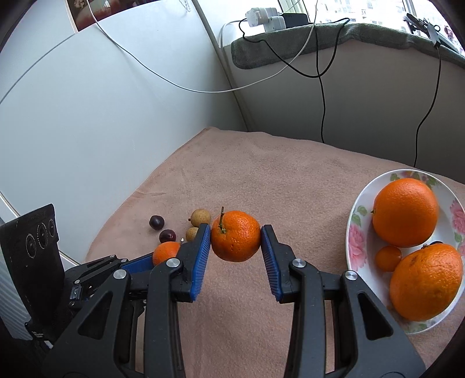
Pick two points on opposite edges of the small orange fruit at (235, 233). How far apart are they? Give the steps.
Physical size ≈ 3.5 cm
Opposite edges: (229, 261), (241, 211)
Size in the image = √((241 − 229)² + (261 − 211)²) = 51 px
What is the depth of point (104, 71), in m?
0.225
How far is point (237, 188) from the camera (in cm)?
26.6
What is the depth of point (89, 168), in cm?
26.5
